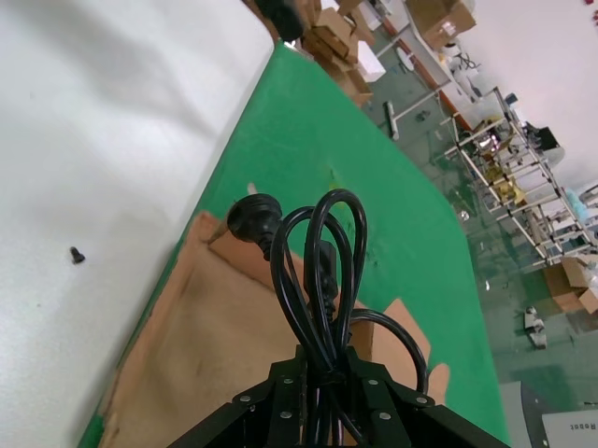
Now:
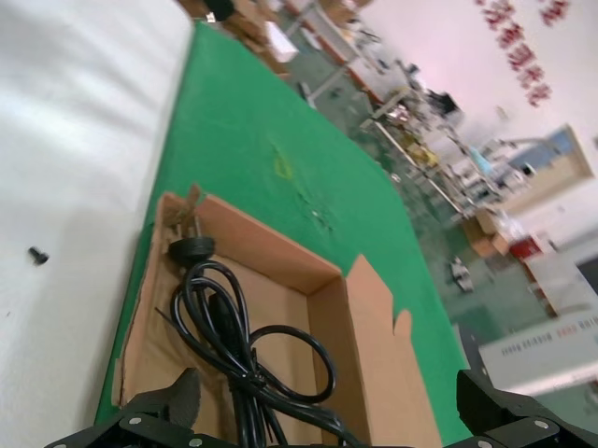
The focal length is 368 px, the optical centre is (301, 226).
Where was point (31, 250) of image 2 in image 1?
[71, 250]
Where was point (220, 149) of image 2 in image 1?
[274, 170]
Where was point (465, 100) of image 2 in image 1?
[568, 138]
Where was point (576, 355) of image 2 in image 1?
out of view
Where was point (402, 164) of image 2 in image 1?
[484, 198]
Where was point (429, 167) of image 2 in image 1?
[515, 204]
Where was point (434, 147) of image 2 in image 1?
[524, 184]
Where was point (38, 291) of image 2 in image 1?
[69, 288]
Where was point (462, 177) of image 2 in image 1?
[553, 220]
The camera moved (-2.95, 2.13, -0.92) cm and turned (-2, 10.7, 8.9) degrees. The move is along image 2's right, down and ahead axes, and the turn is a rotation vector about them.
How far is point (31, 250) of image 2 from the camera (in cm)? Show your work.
In image 1: (71, 250)
Lens distortion: small
With the camera's turn undone = (71, 250) rotated by (2, -10.7, -8.9) degrees = (-30, 286)
Disparity in x = -30 − 31 = -61 px
Pixels from centre = -30 − 301 = -331 px
Depth = (focal length × move right − pixels from centre × move ahead) / disparity = (368 × (-2.95) − (-331) × (-0.92)) / (-61) = (-1085.6 − 304.52) / (-61) = -1390.12 / (-61) = 22.8 cm
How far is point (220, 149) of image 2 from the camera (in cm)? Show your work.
In image 1: (274, 170)
Lens distortion: small
With the camera's turn undone = (274, 170) rotated by (2, -10.7, -8.9) degrees = (193, 165)
Disparity in x = 193 − 220 = -27 px
Pixels from centre = 193 − 301 = -108 px
Depth = (focal length × move right − pixels from centre × move ahead) / disparity = (368 × (-2.95) − (-108) × (-0.92)) / (-27) = (-1085.6 − 99.36) / (-27) = -1184.96 / (-27) = 43.9 cm
